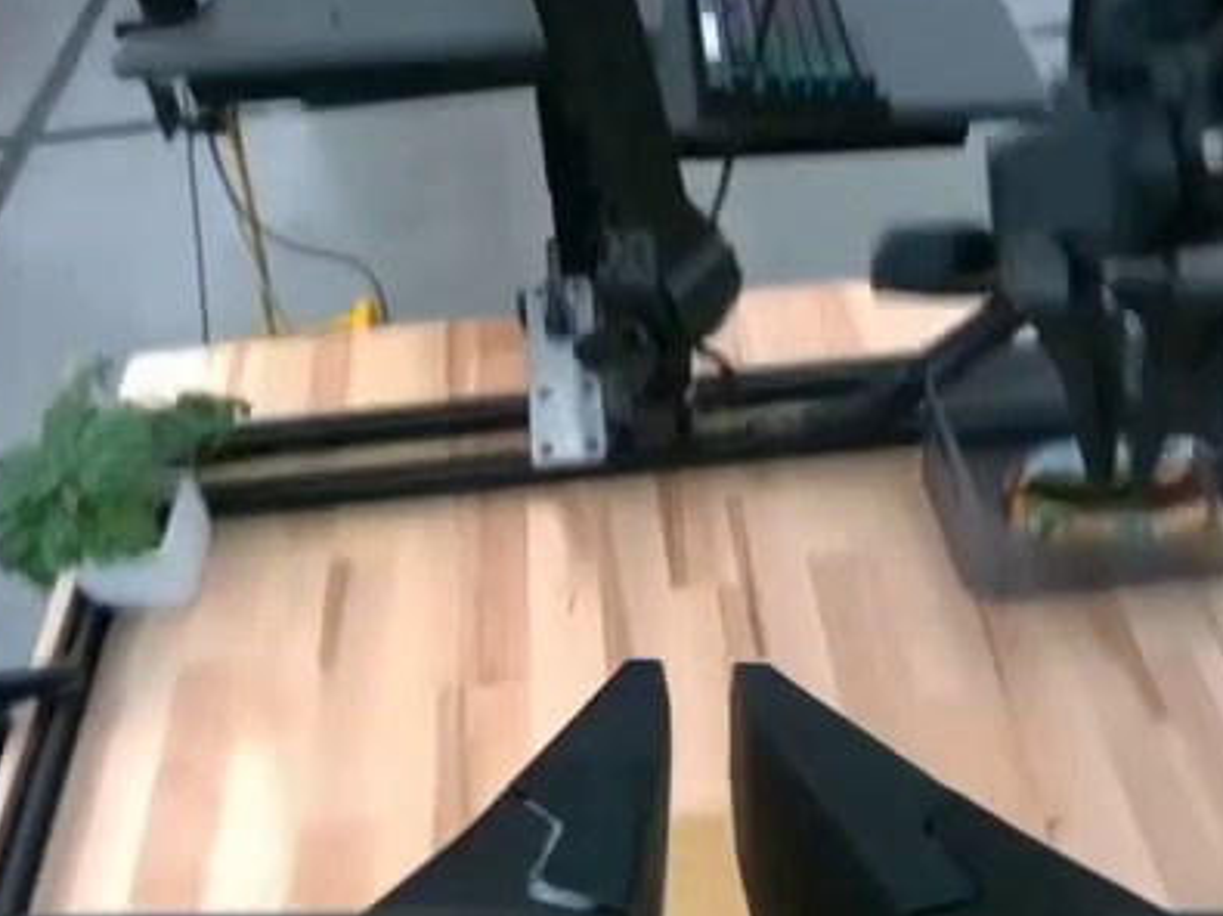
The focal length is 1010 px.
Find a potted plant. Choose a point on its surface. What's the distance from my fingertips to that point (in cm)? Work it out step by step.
Where the fingertips would meet: pixel (699, 704), depth ~ 11.0 cm
Potted plant: pixel (91, 502), depth ~ 55.0 cm
Forward = object depth - fingertip depth = 55.0 - 11.0 = 44.0 cm
Right of the fingertips ~ -29.4 cm
Down from the fingertips ~ -3.4 cm
Distance = sqrt(forward**2 + right**2 + down**2) = sqrt(44.0**2 + (-29.4)**2 + (-3.4)**2) = 53.0 cm
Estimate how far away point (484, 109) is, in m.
2.591
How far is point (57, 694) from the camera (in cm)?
58.5
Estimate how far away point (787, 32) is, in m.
0.863
